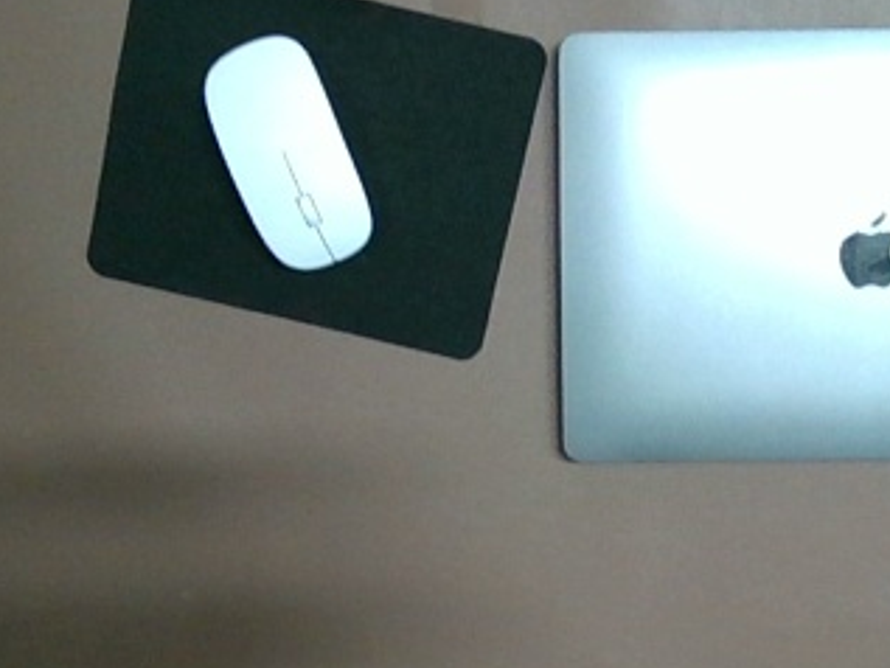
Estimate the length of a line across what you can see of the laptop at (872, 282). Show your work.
True span ≈ 21.0 cm
Edge pixels: (870, 32), (875, 459)
Span in the image = √((875 - 870)² + (459 - 32)²) = 427 px
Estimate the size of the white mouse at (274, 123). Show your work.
True span ≈ 11.1 cm
Edge pixels: (243, 46), (331, 265)
Span in the image = √((331 - 243)² + (265 - 46)²) = 236 px
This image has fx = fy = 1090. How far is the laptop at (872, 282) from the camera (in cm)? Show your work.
Distance from the camera = focal length · true span / span in the image = 1090 · 21.0 / 427 = 53.6 cm
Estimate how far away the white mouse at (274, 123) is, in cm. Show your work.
Distance from the camera = focal length · true span / span in the image = 1090 · 11.1 / 236 = 51.3 cm
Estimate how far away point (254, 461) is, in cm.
56.6
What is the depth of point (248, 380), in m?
0.56
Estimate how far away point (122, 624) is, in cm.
58.1
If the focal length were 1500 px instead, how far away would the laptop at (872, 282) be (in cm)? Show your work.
Distance from the camera = focal length · true span / span in the image = 1500 · 21.0 / 427 = 73.8 cm
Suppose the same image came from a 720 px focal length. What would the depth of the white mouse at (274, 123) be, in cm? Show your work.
Distance from the camera = focal length · true span / span in the image = 720 · 11.1 / 236 = 33.9 cm
